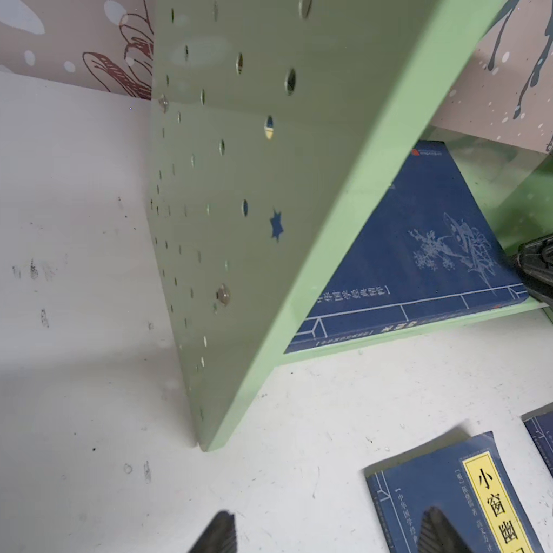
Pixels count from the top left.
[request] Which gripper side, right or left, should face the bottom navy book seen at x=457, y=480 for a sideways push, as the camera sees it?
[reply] Right
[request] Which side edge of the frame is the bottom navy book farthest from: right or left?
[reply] Left
